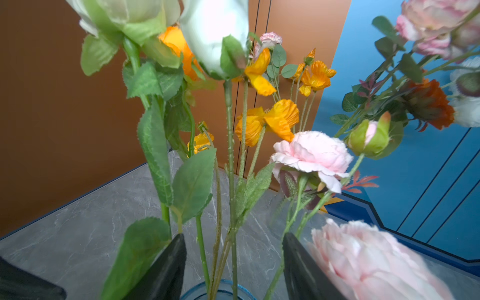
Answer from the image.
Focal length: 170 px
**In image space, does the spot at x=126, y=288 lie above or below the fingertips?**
The spot at x=126, y=288 appears below the fingertips in the picture.

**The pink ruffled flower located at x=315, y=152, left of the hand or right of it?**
I'd say right.

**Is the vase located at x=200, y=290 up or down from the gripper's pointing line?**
Move down.

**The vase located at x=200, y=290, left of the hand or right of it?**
I'd say left.

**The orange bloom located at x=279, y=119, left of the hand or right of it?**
I'd say right.

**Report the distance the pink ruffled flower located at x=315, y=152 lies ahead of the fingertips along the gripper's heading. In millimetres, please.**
Looks like 64 mm.

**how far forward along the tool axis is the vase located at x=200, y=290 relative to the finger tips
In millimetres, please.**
29 mm ahead.

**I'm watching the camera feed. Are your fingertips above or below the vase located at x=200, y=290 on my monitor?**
In the image, the fingertips are above the vase located at x=200, y=290.

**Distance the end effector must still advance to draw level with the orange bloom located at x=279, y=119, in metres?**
The orange bloom located at x=279, y=119: 0.101 m.

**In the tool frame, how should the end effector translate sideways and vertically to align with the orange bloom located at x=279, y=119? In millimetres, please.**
Go 48 mm right and 32 mm up.

